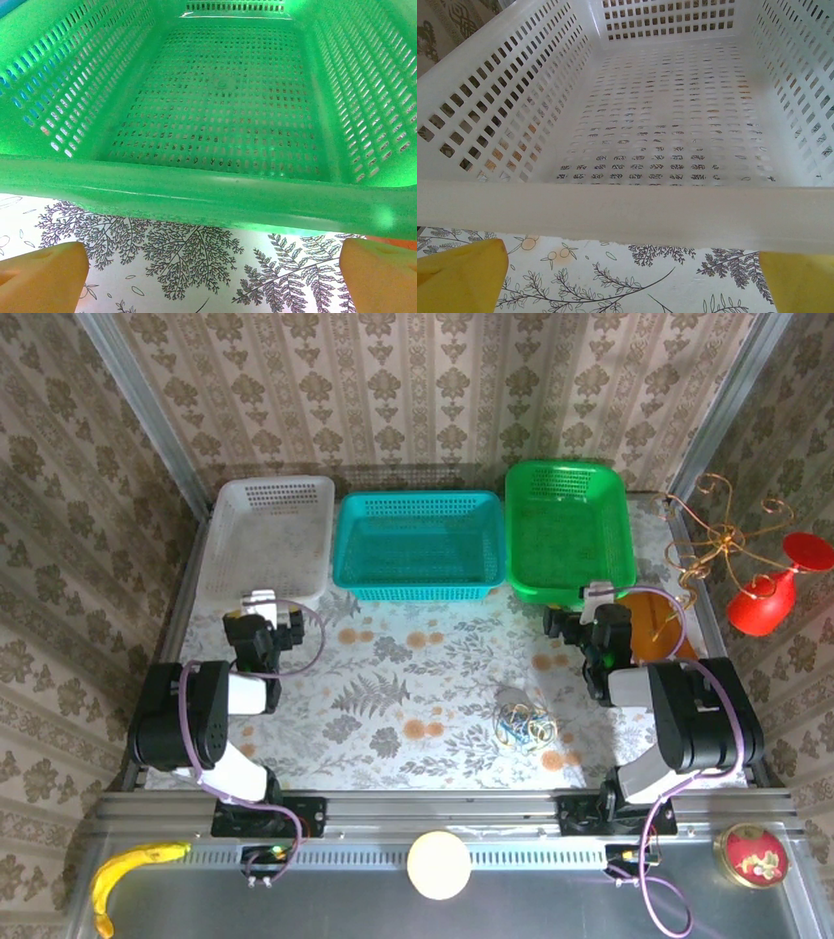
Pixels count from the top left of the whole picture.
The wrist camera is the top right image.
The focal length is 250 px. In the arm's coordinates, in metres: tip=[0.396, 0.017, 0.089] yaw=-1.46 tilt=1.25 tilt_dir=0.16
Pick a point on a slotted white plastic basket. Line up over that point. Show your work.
Slotted white plastic basket: at (612, 209)
Going straight down, the gripper lands at: (632, 250)
Offset right in the picture ≈ 0.000 m
Offset up in the picture ≈ -0.004 m
Picture right, in the arm's axes = (cos(yaw), sin(yaw)) = (cos(-1.46), sin(-1.46)) = (0.111, -0.994)
Picture up, in the arm's axes = (-sin(yaw), cos(yaw)) = (0.994, 0.111)
Move = offset right * picture right + offset up * picture up = 0.000 * (0.111, -0.994) + (-0.004) * (0.994, 0.111) = (-0.004, 0.000) m
New position = tip + move = (0.396, 0.017) + (-0.004, 0.000) = (0.392, 0.017) m
Length of the move = sqrt((-0.004)^2 + 0.000^2) = 0.004 m
Lined up already (within 0.02 m)? 0.004 < 0.02, so yes
